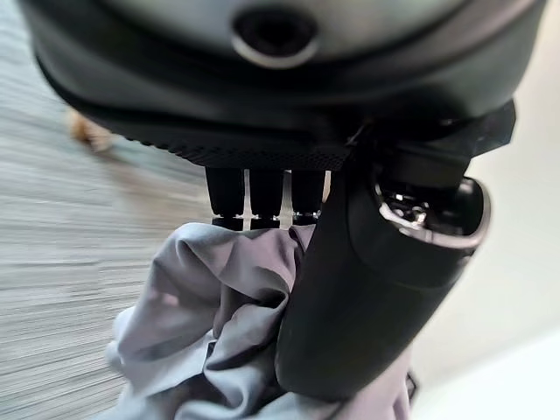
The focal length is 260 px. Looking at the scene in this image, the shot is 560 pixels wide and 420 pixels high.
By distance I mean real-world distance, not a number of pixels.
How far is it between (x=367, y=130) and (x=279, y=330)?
0.252ft

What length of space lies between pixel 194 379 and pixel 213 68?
11.0 centimetres

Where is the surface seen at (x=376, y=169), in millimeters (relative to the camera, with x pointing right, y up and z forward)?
(21, 13, 67)

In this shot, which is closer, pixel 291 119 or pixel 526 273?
pixel 291 119

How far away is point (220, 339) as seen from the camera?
10.2 centimetres

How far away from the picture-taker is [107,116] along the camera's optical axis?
0.200 ft

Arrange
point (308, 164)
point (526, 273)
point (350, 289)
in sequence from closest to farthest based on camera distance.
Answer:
point (350, 289) < point (308, 164) < point (526, 273)

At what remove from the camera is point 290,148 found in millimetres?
80

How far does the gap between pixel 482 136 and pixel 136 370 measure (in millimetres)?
150

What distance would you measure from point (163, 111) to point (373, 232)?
0.057 metres

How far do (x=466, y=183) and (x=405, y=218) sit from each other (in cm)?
2.4

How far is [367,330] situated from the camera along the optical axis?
0.078 m

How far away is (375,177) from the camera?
2.62 inches

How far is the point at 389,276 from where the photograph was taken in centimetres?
6.8

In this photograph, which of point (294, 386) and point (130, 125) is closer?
point (130, 125)

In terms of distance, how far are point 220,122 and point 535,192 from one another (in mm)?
1370

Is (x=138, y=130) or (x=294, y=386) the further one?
(x=294, y=386)

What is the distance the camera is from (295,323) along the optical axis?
0.090 metres

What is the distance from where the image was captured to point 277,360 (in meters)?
0.100

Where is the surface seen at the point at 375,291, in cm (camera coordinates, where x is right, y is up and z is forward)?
(2.2, -1.9, 7.1)

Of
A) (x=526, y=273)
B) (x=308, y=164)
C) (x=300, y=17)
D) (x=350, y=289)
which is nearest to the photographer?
(x=300, y=17)

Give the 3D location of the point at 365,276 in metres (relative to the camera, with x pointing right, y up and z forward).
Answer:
(0.019, -0.015, 0.070)

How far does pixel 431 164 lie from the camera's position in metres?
0.066
